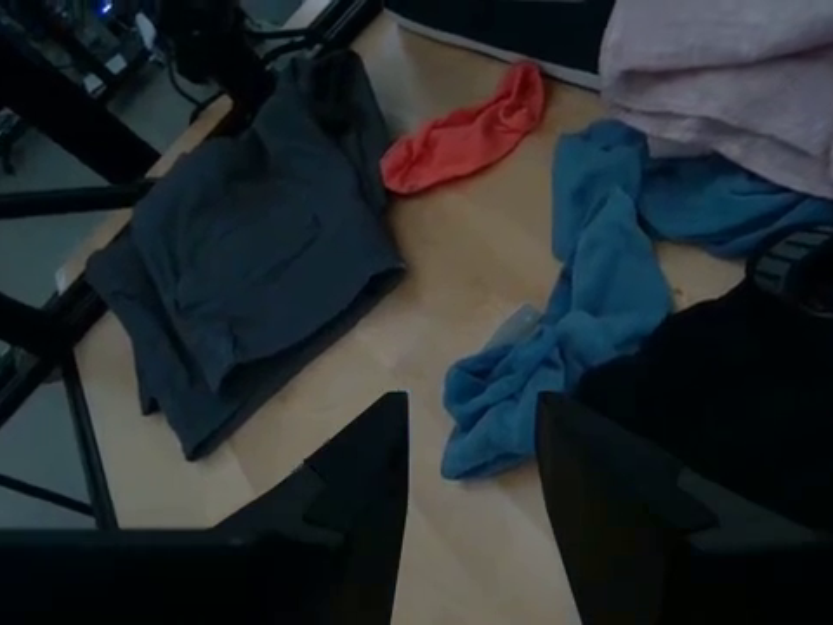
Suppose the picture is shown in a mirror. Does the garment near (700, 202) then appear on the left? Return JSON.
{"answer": "yes"}
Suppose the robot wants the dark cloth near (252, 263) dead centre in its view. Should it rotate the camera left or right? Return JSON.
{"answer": "left"}
